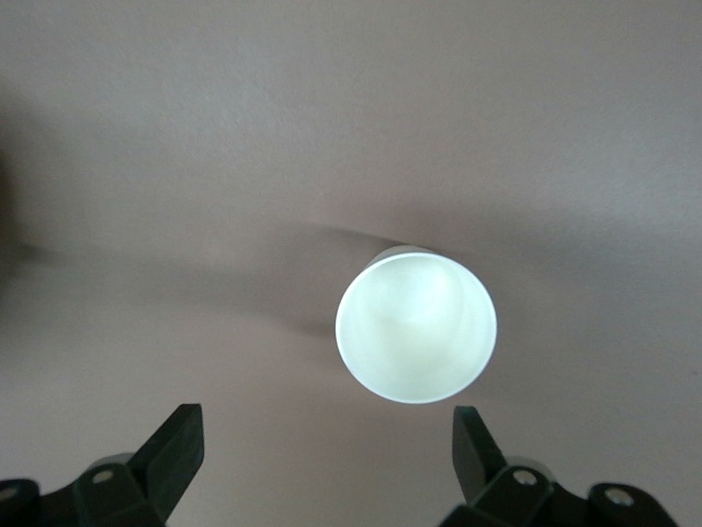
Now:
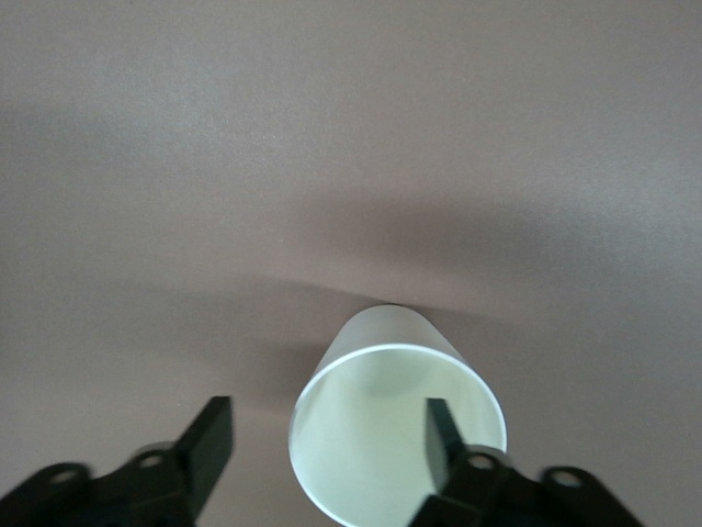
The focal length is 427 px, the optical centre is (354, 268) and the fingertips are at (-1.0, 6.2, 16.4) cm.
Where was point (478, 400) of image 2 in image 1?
[479, 309]
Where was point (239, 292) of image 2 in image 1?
[284, 239]
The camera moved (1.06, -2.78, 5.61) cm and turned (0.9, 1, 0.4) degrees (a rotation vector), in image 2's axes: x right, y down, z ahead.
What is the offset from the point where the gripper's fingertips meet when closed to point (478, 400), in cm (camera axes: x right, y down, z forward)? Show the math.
In image 1: (479, 309)
Lens distortion: small
Without the rotation = (479, 309) rotated by (-0.9, -1, -0.4) degrees = (471, 315)
Parallax in y = 315 - 400 = -85 px
Pixels from centre = 315 - 268 = 47 px
Depth = (focal length * move down - pixels from centre * move ahead) / parallax = (427 * (-2.78) - 47 * 5.61) / (-85) = (-1187.06 - 263.67) / (-85) = -1450.73 / (-85) = 17.1 cm
Right of the camera = (x - centre x) * depth / focal length = (478 - 354) * 17.1 / 427 = 5.0 cm
Down from the camera = (y - centre y) * depth / focal length = (400 - 268) * 17.1 / 427 = 5.3 cm
Offset = (right, down, depth) - fingertips = (5.0, 5.3, 17.1) - (-1.0, 6.2, 16.4) = (6.0, -0.9, 0.7) cm
Is that point where the fingertips would close? no
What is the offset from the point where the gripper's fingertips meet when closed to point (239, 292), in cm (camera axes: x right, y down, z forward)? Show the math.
In image 1: (284, 239)
Lens distortion: small
Without the rotation = (284, 239) rotated by (-0.9, -1, -0.4) degrees = (276, 246)
Parallax in y = 246 - 292 = -46 px
Pixels from centre = 246 - 268 = -22 px
Depth = (focal length * move down - pixels from centre * move ahead) / parallax = (427 * (-2.78) - (-22) * 5.61) / (-46) = (-1187.06 - (-123.42)) / (-46) = -1063.64 / (-46) = 23.1 cm
Right of the camera = (x - centre x) * depth / focal length = (239 - 354) * 23.1 / 427 = -6.2 cm
Down from the camera = (y - centre y) * depth / focal length = (292 - 268) * 23.1 / 427 = 1.3 cm
Offset = (right, down, depth) - fingertips = (-6.2, 1.3, 23.1) - (-1.0, 6.2, 16.4) = (-5.2, -4.9, 6.7) cm
Is that point where the fingertips would close? no
